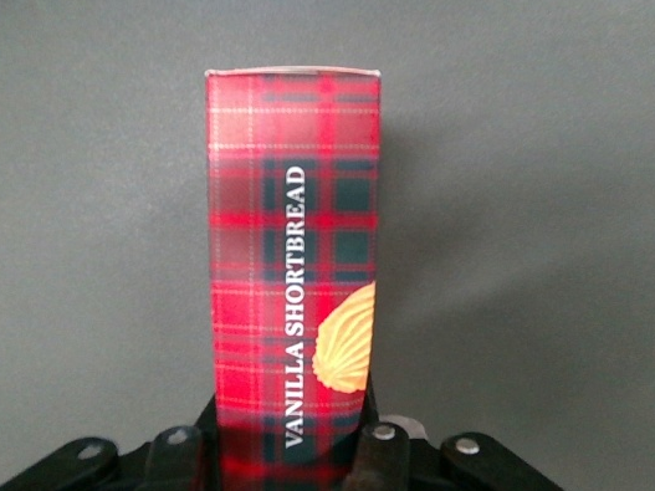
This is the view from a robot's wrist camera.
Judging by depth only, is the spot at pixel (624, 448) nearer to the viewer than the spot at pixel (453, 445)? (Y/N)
N
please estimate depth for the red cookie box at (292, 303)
Around 0.114m
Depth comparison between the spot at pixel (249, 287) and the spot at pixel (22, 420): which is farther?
The spot at pixel (22, 420)
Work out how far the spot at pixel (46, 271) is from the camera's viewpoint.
Around 0.217m
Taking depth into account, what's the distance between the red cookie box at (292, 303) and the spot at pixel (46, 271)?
Around 0.157m
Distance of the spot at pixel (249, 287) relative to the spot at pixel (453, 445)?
Around 0.059m
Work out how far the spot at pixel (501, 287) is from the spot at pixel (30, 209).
Around 0.212m
